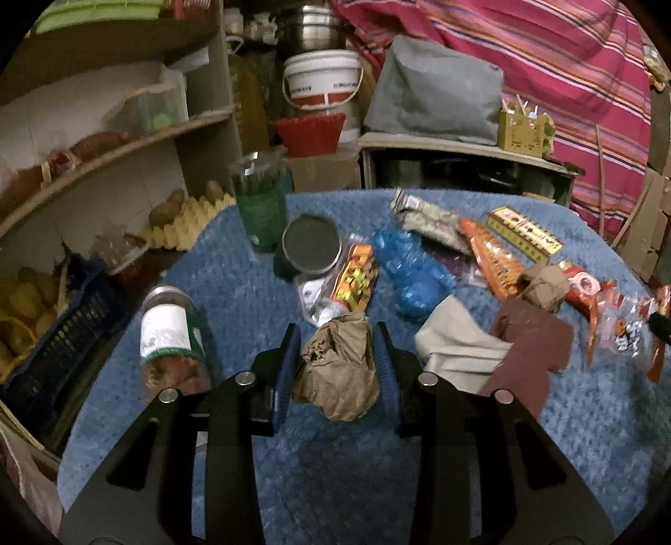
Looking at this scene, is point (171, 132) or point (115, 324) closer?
point (115, 324)

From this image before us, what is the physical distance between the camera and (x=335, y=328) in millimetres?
108

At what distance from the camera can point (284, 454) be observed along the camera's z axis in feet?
0.444

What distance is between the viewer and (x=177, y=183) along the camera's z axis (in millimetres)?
740

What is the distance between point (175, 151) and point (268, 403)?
93.9cm

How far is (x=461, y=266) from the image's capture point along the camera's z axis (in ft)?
0.879

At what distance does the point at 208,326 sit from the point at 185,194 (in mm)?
757

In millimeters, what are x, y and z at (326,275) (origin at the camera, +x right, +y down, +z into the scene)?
(-8, 7, 232)

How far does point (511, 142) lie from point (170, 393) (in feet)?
3.058

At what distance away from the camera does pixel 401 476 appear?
0.383 ft

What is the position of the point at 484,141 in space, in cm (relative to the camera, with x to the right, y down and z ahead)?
(48.8, -41.5, 67.7)

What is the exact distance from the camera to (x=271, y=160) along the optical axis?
9.86 inches

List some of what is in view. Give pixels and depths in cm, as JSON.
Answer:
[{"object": "crumpled brown paper wad", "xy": [340, 369], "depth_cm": 9.5}]

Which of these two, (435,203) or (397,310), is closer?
(397,310)

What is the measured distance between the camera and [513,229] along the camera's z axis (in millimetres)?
297

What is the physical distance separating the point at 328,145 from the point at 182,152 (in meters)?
0.503

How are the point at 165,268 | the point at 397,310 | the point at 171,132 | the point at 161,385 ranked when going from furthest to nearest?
1. the point at 165,268
2. the point at 171,132
3. the point at 397,310
4. the point at 161,385

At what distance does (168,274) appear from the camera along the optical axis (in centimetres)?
31.8
